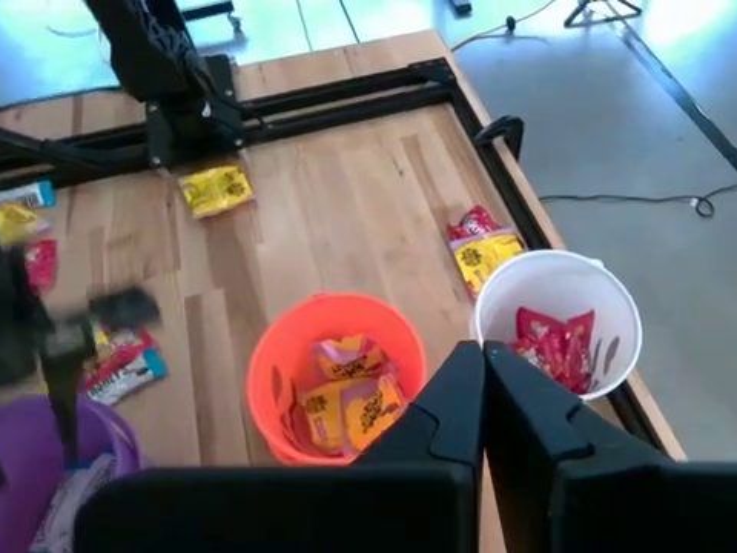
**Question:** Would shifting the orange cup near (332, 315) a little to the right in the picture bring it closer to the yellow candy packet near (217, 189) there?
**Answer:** no

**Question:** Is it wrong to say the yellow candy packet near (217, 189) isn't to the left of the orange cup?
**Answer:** yes

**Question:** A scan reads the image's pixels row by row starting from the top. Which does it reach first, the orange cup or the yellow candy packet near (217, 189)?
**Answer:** the yellow candy packet

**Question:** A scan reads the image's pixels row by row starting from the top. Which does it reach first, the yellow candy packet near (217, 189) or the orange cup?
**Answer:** the yellow candy packet

